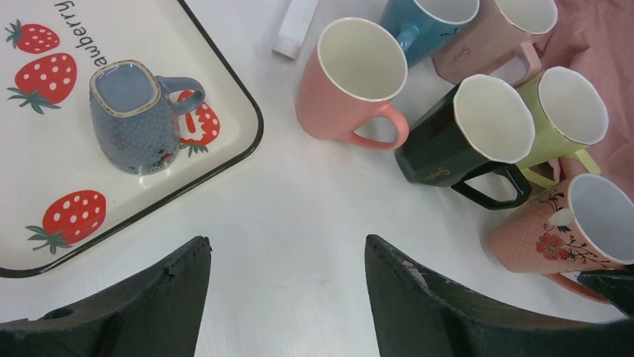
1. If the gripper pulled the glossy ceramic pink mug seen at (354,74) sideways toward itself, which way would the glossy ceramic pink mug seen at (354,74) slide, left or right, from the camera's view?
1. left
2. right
1. left
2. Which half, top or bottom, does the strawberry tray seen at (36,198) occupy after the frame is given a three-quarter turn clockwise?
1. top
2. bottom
2. bottom
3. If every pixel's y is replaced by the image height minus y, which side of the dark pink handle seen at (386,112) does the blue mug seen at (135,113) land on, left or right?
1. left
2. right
1. left
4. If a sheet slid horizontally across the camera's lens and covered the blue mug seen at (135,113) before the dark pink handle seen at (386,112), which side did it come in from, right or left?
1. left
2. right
1. left
